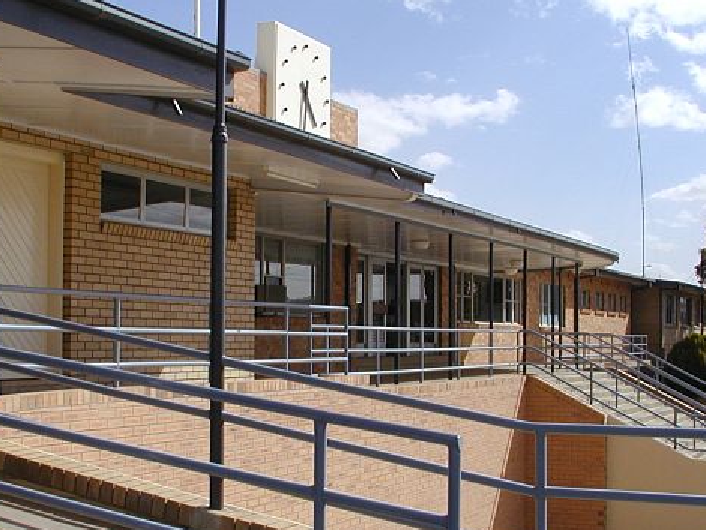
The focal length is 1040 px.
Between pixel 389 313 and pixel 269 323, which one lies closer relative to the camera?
pixel 269 323

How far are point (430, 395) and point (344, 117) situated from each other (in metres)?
8.78

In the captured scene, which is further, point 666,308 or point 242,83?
point 666,308

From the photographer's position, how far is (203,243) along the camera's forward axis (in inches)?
542

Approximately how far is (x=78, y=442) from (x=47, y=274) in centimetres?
676

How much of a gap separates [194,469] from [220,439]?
153cm

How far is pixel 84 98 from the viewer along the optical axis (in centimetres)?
966

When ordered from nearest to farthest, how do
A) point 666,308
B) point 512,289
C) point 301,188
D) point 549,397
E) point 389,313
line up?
point 301,188 < point 549,397 < point 389,313 < point 512,289 < point 666,308

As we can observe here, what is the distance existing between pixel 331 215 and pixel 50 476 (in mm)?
10081

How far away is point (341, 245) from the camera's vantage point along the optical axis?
2291cm

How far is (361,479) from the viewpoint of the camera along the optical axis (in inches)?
456

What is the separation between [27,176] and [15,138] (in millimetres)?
642

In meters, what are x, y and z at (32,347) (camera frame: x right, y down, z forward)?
(-3.55, 0.91, 11.50)

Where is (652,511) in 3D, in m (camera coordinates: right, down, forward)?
(4.45, 3.66, 15.33)

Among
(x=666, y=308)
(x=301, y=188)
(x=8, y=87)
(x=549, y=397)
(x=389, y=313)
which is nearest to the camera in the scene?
(x=8, y=87)

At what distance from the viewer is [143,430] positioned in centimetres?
895

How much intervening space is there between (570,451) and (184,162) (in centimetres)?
776

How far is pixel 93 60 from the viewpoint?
8059 millimetres

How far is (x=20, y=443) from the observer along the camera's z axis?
7.24 metres

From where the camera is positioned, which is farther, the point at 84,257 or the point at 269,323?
the point at 269,323

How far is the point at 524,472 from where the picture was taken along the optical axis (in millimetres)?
17634

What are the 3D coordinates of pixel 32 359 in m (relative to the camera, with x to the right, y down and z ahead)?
(-1.78, 0.53, 5.78)

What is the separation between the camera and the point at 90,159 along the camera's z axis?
1198 cm
